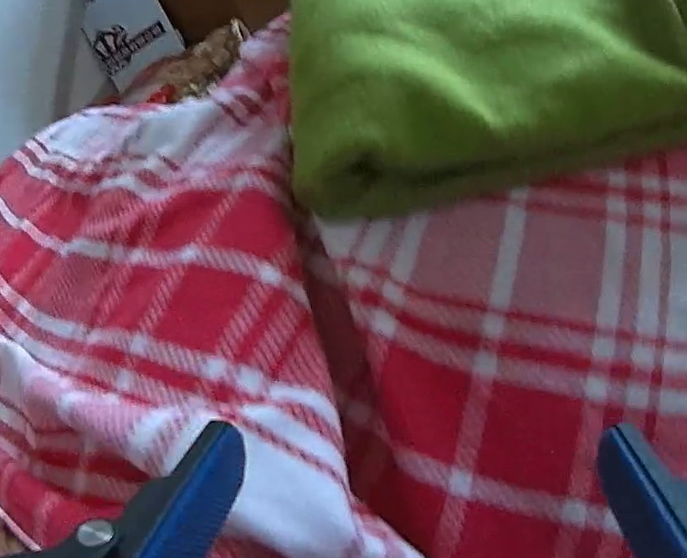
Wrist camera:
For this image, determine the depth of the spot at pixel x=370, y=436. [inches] Roughly 6.1 inches
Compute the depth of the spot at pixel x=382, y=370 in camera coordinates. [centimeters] Roughly 15.9 centimeters
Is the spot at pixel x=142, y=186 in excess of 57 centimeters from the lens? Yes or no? No
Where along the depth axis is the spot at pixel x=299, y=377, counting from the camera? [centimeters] Roughly 15.9 centimeters
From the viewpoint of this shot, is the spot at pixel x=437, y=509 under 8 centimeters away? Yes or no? No
